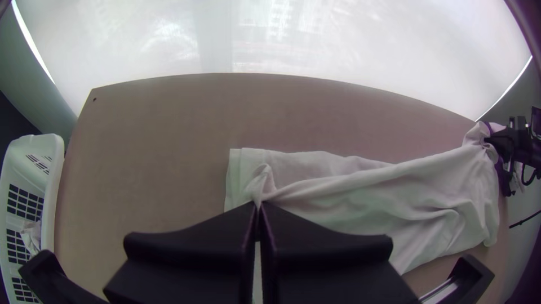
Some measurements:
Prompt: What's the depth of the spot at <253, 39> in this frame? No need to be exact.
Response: 38 centimeters

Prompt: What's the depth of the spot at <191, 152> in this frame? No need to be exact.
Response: 19 centimeters

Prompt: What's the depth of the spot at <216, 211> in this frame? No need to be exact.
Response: 17 centimeters

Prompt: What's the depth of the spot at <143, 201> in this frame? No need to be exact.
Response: 17 centimeters

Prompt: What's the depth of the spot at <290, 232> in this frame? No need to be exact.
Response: 6 centimeters

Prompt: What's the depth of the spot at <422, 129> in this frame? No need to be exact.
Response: 23 centimeters

